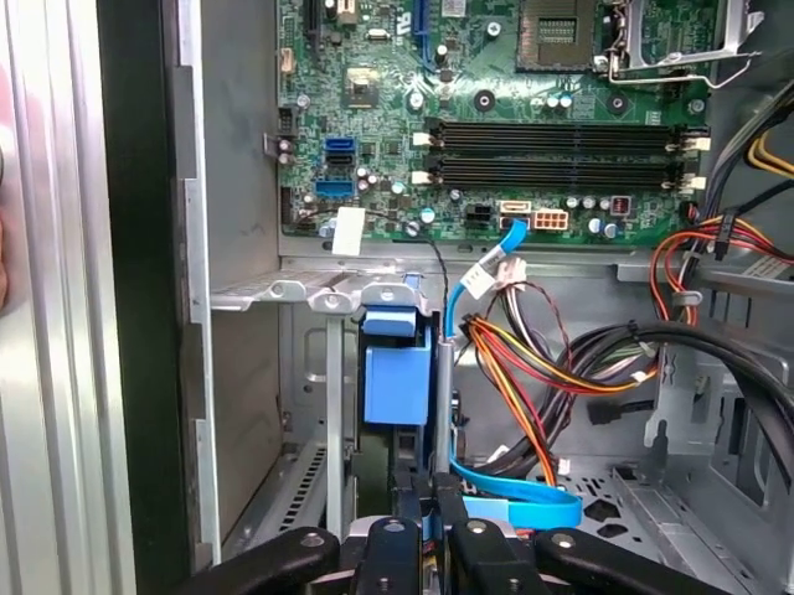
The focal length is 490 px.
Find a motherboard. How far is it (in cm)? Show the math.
Pixel: (455, 118)
Opposite edges: (280, 116), (704, 124)
Span in pixels = √((704 - 280)² + (124 - 116)²) = 424 px
Actual span ≈ 24.4 cm
Depth = focal length × actual span / span in pixels = 490 × 24.4 / 424 = 28.2 cm
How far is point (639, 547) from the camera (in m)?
0.251
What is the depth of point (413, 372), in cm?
16.5
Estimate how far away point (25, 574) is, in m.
0.367
